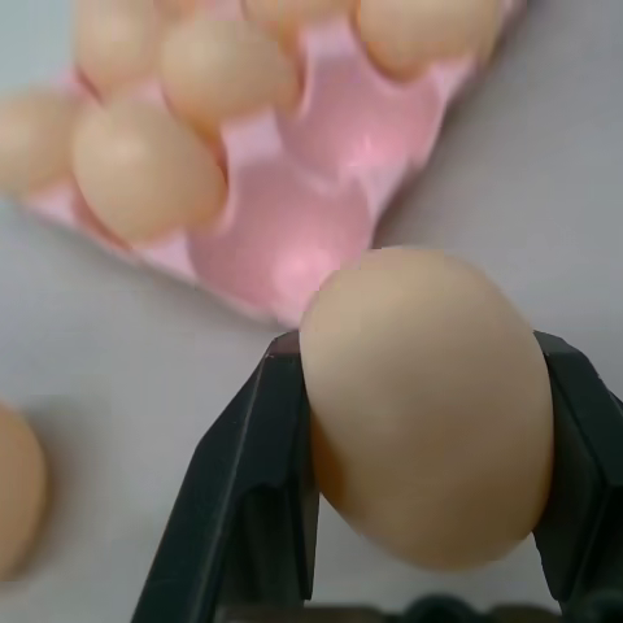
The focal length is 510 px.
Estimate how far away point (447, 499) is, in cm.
6.8
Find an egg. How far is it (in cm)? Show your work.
Position in the image: (426, 373)
Opposite edges: (311, 423), (550, 394)
Size in pixels = √((550 − 311)² + (423 − 394)²) = 241 px
True size ≈ 3.4 cm
Distance = focal length × true size / size in pixels = 510 × 3.4 / 241 = 7.2 cm
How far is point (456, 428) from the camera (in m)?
0.07
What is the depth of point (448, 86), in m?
0.16
